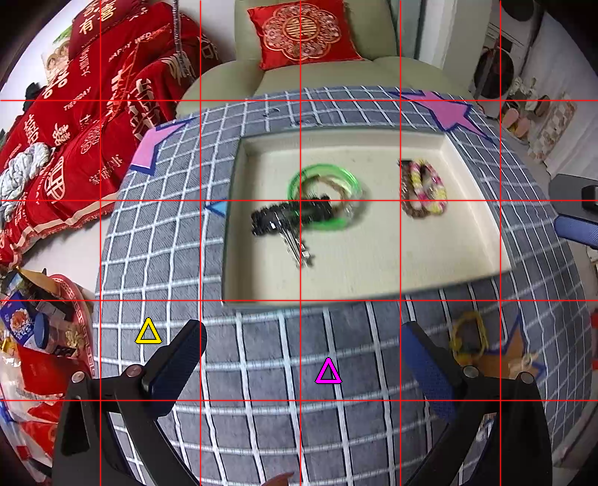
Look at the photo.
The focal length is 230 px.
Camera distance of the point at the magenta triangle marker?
It's 17.7 centimeters away.
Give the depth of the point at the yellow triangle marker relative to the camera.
I'd estimate 19.7 centimeters.
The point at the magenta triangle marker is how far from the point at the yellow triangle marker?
About 18.7 centimeters.
